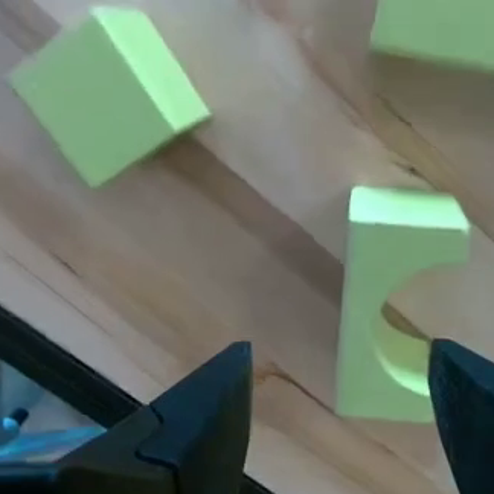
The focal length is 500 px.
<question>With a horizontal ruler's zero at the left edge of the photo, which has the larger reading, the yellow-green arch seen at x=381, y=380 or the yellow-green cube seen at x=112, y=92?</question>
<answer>the yellow-green arch</answer>
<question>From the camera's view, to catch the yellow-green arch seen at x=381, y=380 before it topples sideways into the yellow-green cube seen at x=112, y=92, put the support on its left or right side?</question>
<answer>left</answer>
